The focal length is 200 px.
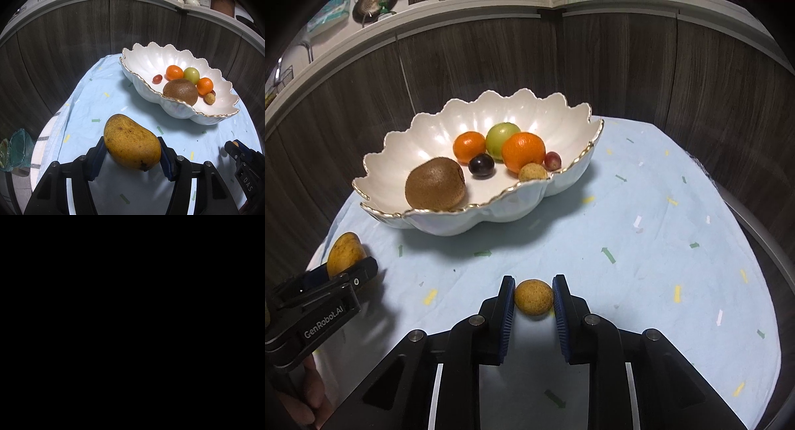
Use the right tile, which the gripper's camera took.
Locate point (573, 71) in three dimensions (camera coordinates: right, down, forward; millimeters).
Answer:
(117, -450, 455)

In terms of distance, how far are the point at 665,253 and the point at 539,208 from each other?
0.123 m

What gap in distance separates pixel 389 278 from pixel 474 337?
139 mm

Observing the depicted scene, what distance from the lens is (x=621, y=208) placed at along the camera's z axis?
7.31 inches

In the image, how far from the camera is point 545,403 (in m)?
0.087

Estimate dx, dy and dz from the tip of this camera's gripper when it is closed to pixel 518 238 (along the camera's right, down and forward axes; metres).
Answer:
(-0.013, -0.027, 0.043)

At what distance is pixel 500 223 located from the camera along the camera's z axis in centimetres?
18.5

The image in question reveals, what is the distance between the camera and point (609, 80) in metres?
0.379

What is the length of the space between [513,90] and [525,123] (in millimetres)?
319

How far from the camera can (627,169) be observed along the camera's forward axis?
0.229 m

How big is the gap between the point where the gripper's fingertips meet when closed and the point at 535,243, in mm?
45

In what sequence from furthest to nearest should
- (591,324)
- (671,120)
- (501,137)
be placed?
(671,120)
(501,137)
(591,324)

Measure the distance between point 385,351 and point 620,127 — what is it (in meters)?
0.441

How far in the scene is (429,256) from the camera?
166 millimetres

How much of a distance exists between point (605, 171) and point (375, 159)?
0.947ft

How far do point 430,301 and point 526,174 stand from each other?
0.460ft

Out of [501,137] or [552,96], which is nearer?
[501,137]

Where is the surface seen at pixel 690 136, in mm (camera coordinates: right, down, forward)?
(315, -182, 287)

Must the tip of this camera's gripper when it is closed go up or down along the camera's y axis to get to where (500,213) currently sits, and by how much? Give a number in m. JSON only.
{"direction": "up", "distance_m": 0.046}

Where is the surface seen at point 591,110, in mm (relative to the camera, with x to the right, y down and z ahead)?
(68, -138, 205)

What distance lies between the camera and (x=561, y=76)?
19.89 inches

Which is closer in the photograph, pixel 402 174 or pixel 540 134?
pixel 402 174

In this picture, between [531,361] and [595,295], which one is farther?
[595,295]

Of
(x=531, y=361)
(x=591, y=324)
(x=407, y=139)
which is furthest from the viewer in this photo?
(x=407, y=139)

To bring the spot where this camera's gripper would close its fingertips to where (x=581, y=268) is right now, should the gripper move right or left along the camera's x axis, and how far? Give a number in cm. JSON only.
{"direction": "right", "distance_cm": 3.5}

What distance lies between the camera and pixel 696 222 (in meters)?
0.162

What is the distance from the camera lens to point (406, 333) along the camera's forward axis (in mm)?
118
